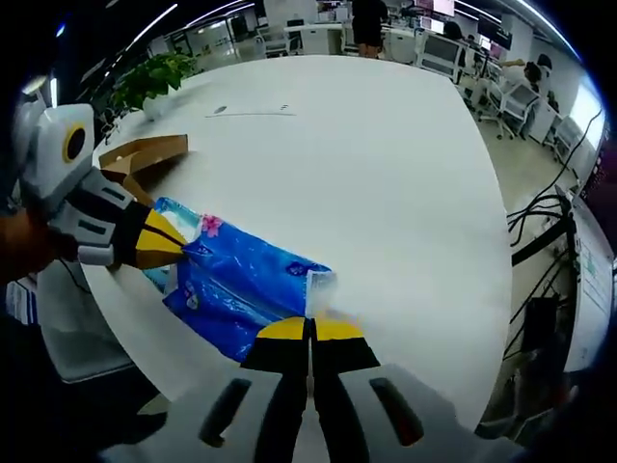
> i need the depth for the shoe box at column 145, row 155
A) 57.6 cm B) 126.7 cm C) 26.2 cm D) 11.9 cm
C)
> i need the depth for the white table at column 387, row 175
A) 53.1 cm B) 27.9 cm
B)
> i need the depth for the spot at pixel column 245, row 258
A) 31.2 cm B) 47.9 cm C) 13.2 cm D) 20.3 cm
C)
